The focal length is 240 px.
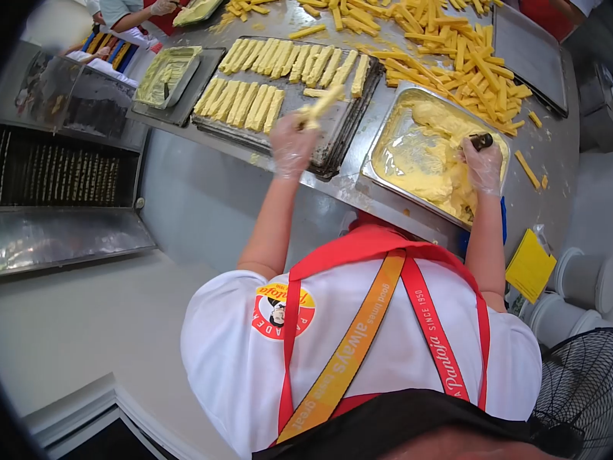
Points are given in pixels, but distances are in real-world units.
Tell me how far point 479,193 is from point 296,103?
0.461 meters

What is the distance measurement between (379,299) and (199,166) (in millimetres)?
1614

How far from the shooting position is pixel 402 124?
49.6cm

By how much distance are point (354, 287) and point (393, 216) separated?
345 millimetres

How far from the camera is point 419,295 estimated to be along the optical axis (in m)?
0.226

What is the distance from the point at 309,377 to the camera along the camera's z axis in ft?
0.509

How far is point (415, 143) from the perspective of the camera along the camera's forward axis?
491mm

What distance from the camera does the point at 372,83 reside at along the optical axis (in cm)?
49.9

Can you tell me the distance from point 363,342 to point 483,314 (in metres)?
0.154

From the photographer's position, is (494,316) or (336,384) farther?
(494,316)

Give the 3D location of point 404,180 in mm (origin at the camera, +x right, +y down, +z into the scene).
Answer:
(222, -113, 498)

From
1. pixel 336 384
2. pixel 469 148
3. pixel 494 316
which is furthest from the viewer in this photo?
pixel 469 148

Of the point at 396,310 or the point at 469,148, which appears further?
the point at 469,148

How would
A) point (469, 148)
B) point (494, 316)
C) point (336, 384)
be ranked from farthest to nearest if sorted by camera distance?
1. point (469, 148)
2. point (494, 316)
3. point (336, 384)

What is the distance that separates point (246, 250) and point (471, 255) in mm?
422

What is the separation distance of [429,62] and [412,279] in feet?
1.959

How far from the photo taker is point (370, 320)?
205 millimetres

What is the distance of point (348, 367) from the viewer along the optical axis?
16.3 cm

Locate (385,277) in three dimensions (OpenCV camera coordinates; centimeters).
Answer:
(8.7, 5.4, 24.7)

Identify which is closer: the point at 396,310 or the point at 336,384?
the point at 336,384

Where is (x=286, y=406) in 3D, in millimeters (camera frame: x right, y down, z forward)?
(-18, 130, 138)

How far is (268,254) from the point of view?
430 millimetres

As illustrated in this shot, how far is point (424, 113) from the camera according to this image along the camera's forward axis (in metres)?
0.451
